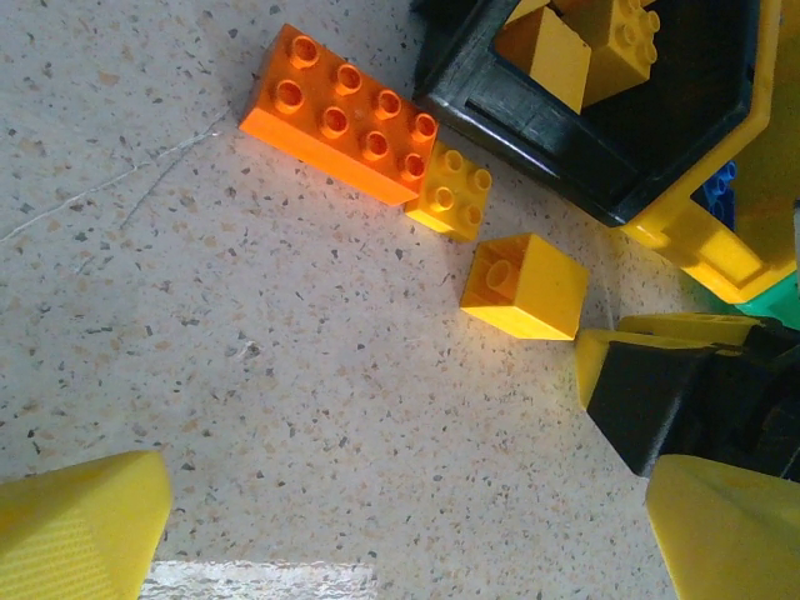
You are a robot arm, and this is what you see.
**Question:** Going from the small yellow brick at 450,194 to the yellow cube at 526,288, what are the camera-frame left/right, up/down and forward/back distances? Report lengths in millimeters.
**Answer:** 29 right, 37 down, 4 back

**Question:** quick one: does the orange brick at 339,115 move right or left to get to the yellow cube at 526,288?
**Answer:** right

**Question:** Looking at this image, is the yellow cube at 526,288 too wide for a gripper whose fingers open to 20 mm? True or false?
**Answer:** true

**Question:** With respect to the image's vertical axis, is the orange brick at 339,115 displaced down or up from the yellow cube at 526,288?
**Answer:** up

